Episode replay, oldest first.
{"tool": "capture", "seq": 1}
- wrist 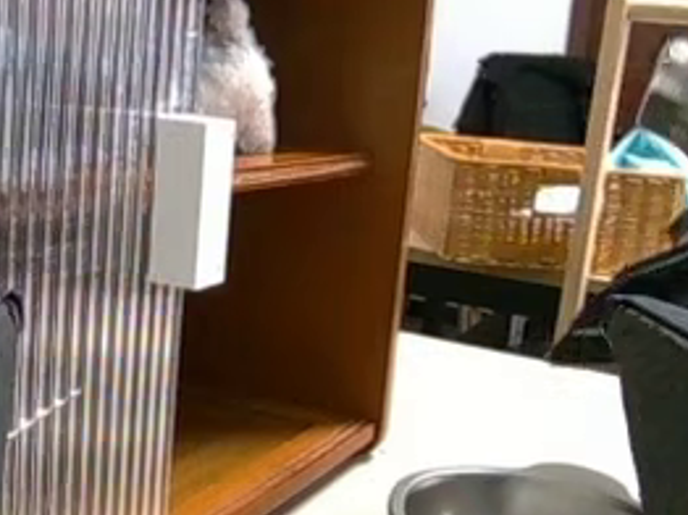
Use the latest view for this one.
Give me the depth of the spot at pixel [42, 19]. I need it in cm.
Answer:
30.9 centimeters
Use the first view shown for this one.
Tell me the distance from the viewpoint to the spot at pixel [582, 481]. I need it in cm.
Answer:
45.4 centimeters
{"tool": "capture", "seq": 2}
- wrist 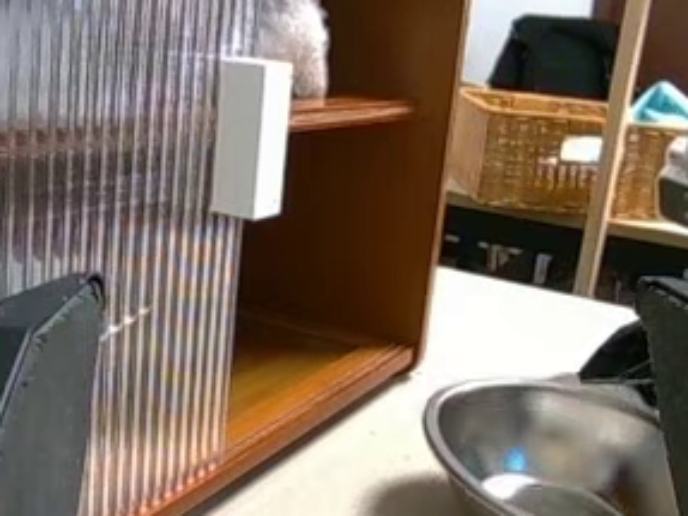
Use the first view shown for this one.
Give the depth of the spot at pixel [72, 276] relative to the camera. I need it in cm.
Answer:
33.5 centimeters
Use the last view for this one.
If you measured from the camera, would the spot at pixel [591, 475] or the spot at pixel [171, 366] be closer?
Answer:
The spot at pixel [171, 366]
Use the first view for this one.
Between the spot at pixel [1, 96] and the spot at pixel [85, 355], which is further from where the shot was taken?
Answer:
The spot at pixel [85, 355]
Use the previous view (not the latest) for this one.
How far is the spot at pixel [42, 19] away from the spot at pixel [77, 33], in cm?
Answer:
1.6 centimeters
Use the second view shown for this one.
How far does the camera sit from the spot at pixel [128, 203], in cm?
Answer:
33.0 centimeters
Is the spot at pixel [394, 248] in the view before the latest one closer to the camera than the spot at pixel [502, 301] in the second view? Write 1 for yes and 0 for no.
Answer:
1
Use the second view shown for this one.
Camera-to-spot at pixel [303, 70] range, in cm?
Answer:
49.1 centimeters
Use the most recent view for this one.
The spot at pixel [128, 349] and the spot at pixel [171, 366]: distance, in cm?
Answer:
2.8 centimeters
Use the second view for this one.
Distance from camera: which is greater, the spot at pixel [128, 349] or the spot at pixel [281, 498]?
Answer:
The spot at pixel [281, 498]
